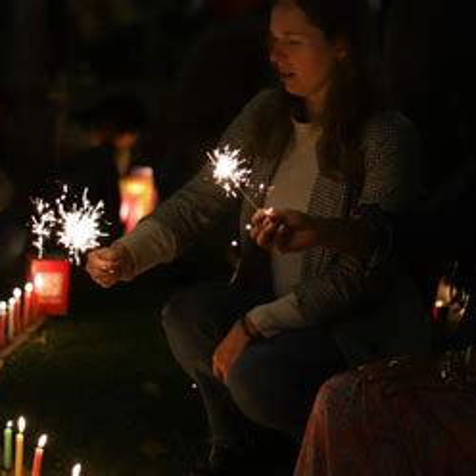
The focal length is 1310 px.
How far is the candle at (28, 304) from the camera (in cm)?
665.4
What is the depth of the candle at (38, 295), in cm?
663.3
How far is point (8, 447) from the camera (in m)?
4.518
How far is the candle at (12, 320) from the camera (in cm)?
639.8
